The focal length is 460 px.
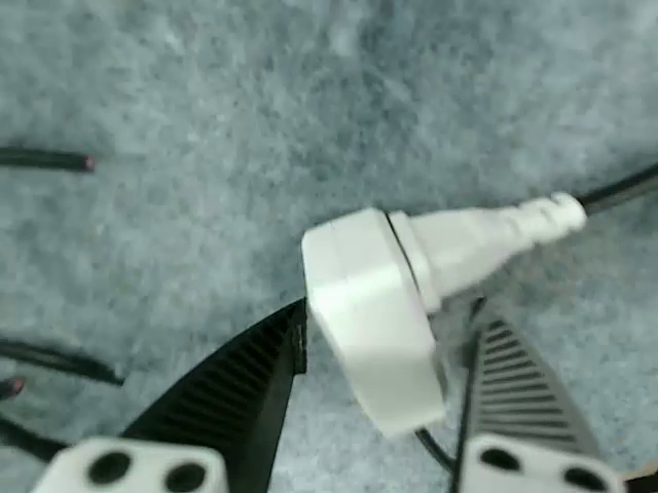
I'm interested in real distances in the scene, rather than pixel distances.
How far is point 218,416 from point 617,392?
135 millimetres

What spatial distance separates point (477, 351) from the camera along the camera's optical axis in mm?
102

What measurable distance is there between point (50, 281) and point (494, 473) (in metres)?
0.106

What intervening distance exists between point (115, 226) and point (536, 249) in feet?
0.338

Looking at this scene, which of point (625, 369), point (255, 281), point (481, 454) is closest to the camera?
point (481, 454)

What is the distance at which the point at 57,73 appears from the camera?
0.290 feet

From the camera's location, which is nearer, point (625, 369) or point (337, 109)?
point (337, 109)

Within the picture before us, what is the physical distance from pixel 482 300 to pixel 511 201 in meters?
0.028

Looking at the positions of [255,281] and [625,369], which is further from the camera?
[625,369]

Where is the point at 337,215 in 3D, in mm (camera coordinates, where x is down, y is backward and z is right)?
(-8, -110, 2)

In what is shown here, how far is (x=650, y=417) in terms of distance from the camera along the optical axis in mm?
164

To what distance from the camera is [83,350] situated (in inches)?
5.03

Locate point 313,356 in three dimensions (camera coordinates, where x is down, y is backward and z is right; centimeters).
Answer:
(3.2, -13.5, -0.5)

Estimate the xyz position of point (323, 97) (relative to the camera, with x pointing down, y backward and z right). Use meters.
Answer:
(-0.030, -0.094, -0.001)

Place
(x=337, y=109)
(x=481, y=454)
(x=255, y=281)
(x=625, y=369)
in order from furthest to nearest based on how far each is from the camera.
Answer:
(x=625, y=369)
(x=255, y=281)
(x=337, y=109)
(x=481, y=454)

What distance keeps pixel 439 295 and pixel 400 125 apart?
3.7 cm

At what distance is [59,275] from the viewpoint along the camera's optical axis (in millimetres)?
114

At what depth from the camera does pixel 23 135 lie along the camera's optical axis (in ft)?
0.310

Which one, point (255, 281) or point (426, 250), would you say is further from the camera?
point (255, 281)

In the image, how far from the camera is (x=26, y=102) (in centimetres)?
9.1

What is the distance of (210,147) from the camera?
0.323 feet

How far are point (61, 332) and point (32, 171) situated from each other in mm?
47

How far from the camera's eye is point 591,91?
0.097 meters
